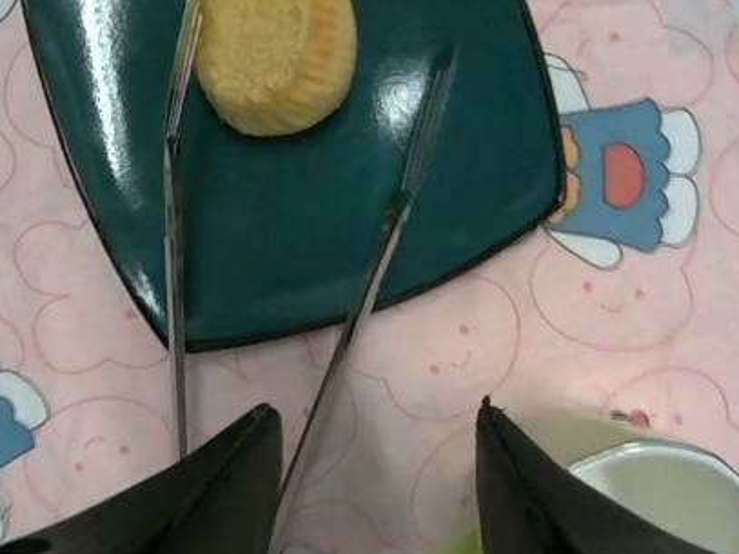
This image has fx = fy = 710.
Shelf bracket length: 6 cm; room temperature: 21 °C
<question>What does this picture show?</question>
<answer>A round, yellowish baked item sits on a dark green plate between two thin metal prongs, on a pink cloth with cartoon prints, with part of a pale cup and black gripper fingers at the bottom.</answer>
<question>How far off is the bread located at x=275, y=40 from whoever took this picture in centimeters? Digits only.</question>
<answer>25.4</answer>
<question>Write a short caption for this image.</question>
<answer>Small yellow cake on a green plate</answer>
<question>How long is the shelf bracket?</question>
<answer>The shelf bracket is 6 cm long.</answer>
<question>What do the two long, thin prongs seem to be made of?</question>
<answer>They seem to be made of metal.</answer>
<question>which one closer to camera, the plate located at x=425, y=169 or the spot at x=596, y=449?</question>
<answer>spot at x=596, y=449</answer>
